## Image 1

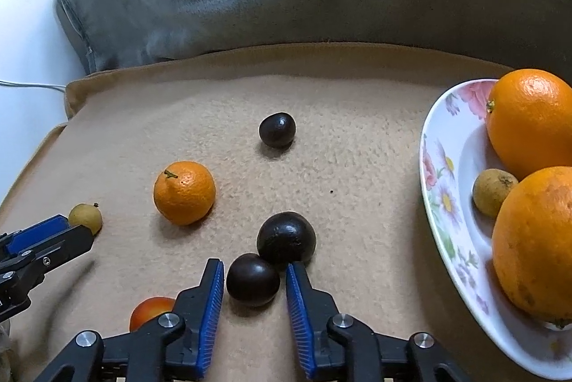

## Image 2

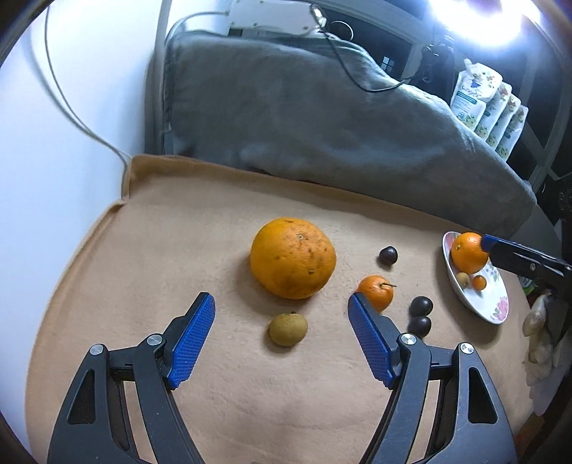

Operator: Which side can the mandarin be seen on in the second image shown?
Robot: Right
